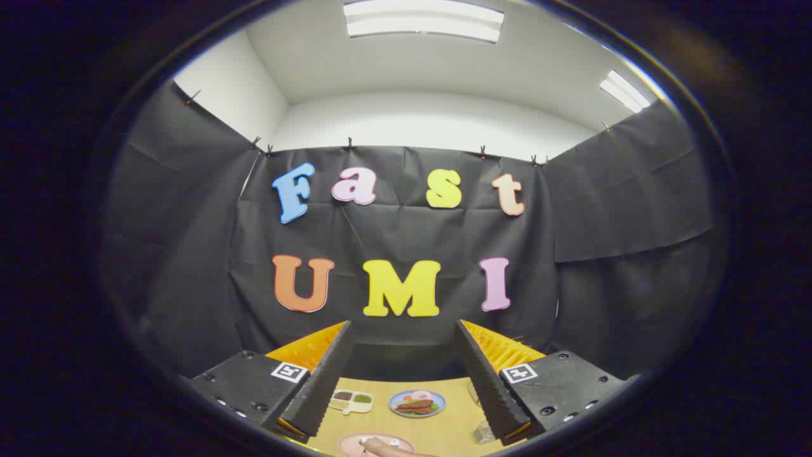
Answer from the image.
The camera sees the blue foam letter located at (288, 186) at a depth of 99.7 cm.
